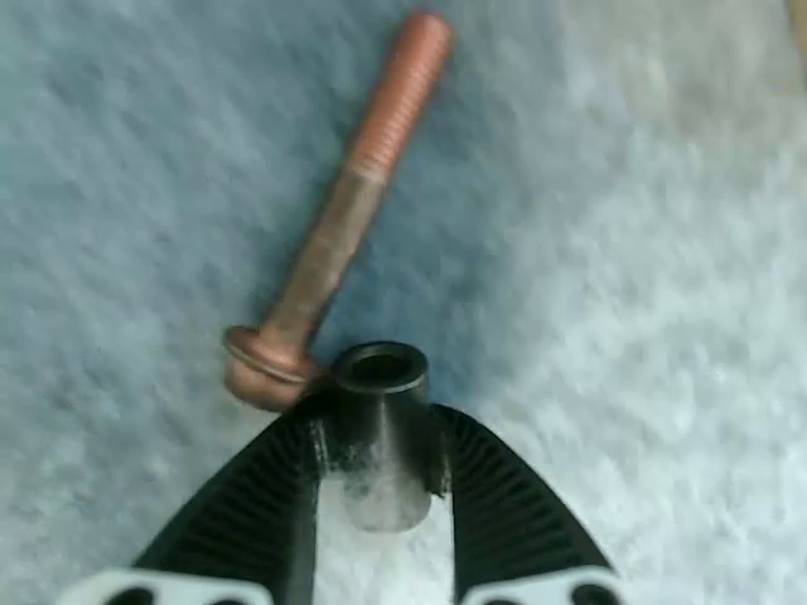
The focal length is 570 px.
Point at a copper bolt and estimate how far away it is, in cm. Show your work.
Position in the image: (270, 372)
Edges: (245, 400), (451, 44)
Span in the image = sqrt((451 - 245)^2 + (400 - 44)^2) = 411 px
Physical span ≈ 8.0 cm
Depth = focal length * physical span / span in the image = 570 * 8.0 / 411 = 11.1 cm
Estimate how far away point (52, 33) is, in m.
0.10
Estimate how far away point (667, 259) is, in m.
0.12
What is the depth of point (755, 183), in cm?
11.4
